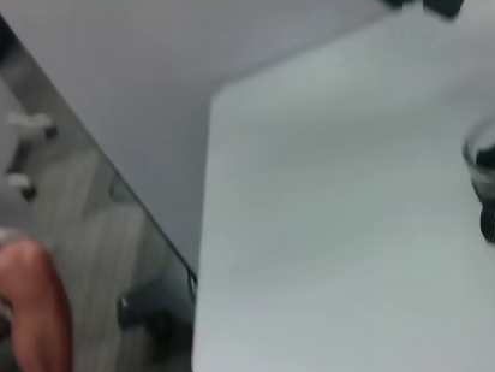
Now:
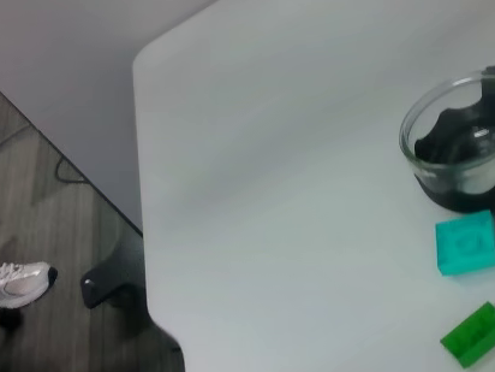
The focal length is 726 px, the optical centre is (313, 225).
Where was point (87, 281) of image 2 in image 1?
[124, 301]
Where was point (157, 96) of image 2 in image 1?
[230, 135]
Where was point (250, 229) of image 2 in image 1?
[314, 295]
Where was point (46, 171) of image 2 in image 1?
[101, 187]
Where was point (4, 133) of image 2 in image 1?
[66, 145]
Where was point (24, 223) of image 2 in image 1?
[72, 234]
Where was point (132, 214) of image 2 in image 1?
[183, 249]
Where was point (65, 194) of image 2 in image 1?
[116, 212]
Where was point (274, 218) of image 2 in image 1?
[342, 288]
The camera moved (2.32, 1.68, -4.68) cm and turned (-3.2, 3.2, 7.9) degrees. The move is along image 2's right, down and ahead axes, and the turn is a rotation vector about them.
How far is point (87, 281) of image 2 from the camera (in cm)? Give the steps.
Same point in image 1: (124, 301)
Lens distortion: small
Without the rotation = (124, 301) rotated by (3.2, -3.2, -7.9) degrees = (91, 289)
Parallax in y = 289 - 281 = 8 px, too small to triangulate
Depth ≈ 156.5 cm
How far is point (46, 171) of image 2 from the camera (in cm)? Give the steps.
Same point in image 1: (101, 187)
Lens distortion: small
Without the rotation = (101, 187) rotated by (3.2, -3.2, -7.9) degrees = (49, 178)
Parallax in y = 178 - 171 = 7 px, too small to triangulate
Depth ≈ 221.8 cm
